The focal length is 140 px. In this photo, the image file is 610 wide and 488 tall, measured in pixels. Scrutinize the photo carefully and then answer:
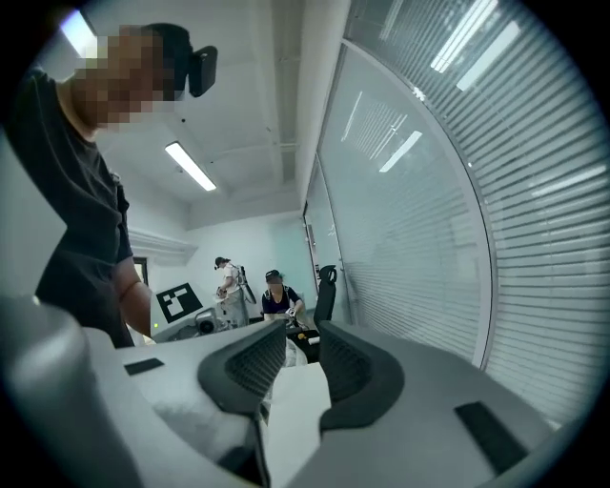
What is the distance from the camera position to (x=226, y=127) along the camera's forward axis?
168.3 cm

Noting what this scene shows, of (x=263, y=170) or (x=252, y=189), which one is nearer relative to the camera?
(x=263, y=170)

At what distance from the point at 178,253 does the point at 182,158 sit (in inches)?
93.24

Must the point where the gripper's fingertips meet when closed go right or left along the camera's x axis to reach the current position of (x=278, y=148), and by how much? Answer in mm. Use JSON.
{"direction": "left", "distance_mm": 469}

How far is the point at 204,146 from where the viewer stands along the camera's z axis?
1.84m

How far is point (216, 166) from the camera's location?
2384 mm

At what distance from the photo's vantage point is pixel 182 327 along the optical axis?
13.4 centimetres

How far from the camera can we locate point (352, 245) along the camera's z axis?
1.02 meters

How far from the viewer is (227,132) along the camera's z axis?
1.77 meters

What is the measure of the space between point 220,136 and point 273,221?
198.3cm

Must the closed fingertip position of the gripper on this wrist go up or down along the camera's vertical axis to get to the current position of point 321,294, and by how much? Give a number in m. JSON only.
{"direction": "down", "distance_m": 0.399}

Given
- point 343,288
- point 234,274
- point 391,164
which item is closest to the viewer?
point 391,164

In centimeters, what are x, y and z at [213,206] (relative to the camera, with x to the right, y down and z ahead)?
(-227.4, -101.3, 316.6)

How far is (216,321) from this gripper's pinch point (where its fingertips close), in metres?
0.12

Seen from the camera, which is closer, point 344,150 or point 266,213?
point 344,150

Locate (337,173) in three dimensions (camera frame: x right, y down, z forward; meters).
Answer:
(0.255, -0.569, 1.034)

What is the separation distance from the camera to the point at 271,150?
2.32 m

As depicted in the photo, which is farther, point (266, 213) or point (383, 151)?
point (266, 213)

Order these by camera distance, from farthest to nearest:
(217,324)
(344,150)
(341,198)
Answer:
(341,198), (344,150), (217,324)

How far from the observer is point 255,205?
10.699 ft

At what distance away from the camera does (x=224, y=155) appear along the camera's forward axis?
221.7 cm

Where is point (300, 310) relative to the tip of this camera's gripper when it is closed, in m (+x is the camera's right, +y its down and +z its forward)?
(-0.041, 0.626, 1.357)

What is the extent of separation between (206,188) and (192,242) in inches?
64.52

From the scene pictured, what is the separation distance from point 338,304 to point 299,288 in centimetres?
167.2

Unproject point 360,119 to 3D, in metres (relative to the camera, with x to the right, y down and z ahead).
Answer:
(0.292, -0.671, 0.581)

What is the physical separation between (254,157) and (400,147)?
2.88 metres

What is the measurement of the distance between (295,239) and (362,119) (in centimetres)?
272.9
